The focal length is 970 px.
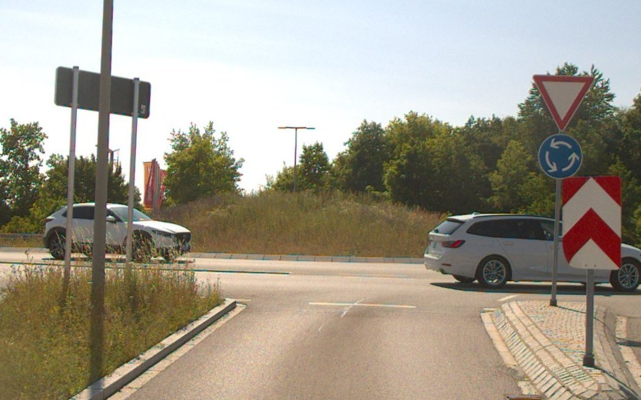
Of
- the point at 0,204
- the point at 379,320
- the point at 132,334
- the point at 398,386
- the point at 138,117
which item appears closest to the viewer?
the point at 398,386

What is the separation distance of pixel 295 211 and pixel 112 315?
95.1 ft

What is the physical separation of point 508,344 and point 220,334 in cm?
323

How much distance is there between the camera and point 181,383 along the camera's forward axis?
7.96 metres

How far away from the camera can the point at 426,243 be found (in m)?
19.7

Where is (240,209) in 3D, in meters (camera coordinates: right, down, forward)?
(-3.27, 0.38, 39.66)

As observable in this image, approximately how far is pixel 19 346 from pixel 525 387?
4.21 metres

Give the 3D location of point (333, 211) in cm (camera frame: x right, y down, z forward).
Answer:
(51, 42, 3757)

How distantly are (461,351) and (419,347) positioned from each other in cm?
44

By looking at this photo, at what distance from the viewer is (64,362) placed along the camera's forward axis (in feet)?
25.9

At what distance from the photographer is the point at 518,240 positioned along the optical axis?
1958cm

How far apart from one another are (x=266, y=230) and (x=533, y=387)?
2928 cm

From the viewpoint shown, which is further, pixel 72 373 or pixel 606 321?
pixel 606 321

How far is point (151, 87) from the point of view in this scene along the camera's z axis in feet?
45.9

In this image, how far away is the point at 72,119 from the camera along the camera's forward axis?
12901 mm

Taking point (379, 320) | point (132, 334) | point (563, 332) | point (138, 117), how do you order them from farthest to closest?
point (138, 117) > point (379, 320) > point (563, 332) > point (132, 334)

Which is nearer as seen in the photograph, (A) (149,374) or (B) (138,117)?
(A) (149,374)

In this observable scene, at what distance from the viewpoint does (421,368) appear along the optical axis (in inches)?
360

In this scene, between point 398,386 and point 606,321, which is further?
point 606,321

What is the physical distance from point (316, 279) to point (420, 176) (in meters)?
60.2

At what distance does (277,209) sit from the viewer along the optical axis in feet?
130

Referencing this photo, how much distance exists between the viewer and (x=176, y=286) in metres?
12.1

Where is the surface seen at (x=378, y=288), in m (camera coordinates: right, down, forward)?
(1.07, 1.55, 17.96)
